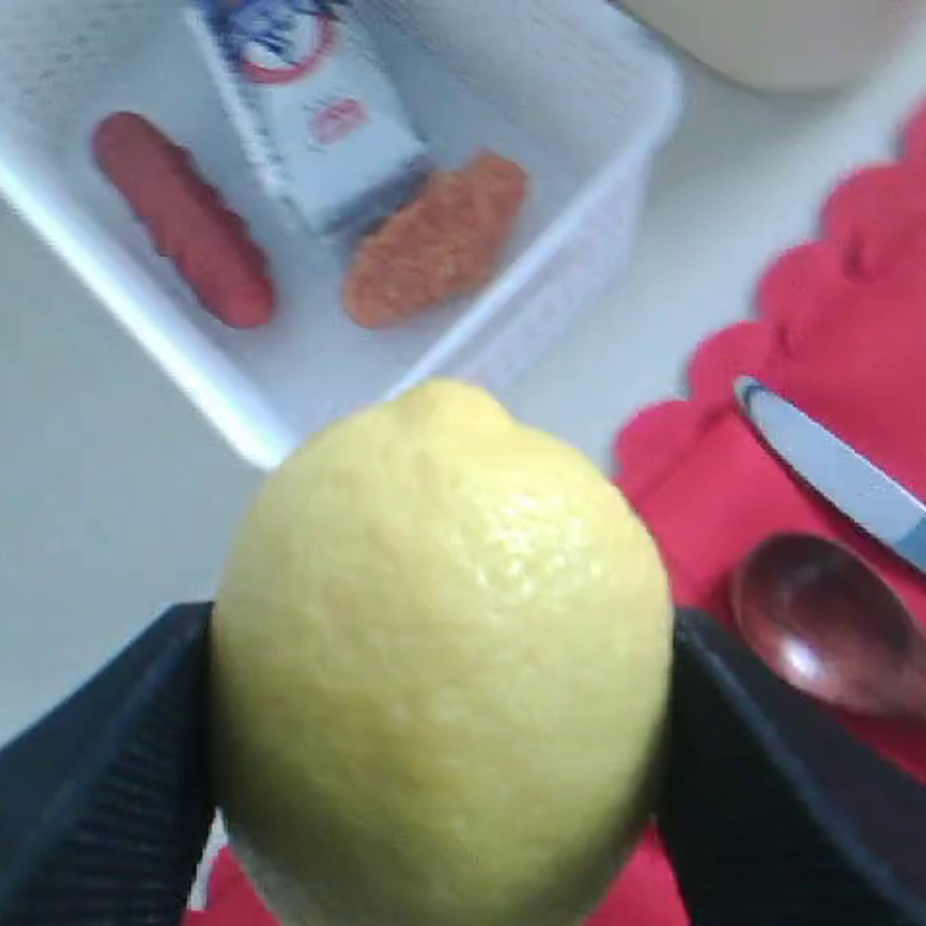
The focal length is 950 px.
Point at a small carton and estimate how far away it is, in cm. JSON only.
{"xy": [303, 108], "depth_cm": 29.7}
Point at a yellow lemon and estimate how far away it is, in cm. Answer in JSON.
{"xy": [444, 664], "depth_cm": 9.1}
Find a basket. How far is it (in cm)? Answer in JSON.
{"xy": [456, 290], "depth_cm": 30.5}
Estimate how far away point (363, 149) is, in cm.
29.4
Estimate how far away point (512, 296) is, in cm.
23.1
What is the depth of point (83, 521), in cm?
32.8
